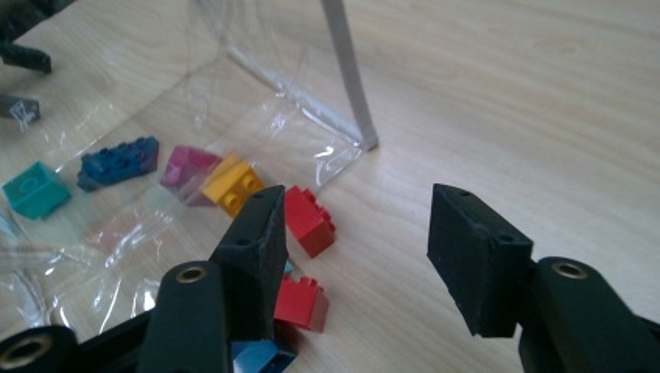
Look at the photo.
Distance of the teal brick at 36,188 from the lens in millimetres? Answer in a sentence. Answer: The depth is 258 millimeters.
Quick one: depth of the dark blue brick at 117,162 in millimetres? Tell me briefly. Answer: Around 268 millimeters.
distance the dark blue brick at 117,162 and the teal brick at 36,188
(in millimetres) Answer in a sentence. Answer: I get 61 millimeters.
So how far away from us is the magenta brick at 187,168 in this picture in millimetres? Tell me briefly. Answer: Close to 222 millimeters.
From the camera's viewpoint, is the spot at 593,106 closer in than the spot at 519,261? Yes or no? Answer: No
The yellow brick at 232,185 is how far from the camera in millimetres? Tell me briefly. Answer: 208 millimeters or so.
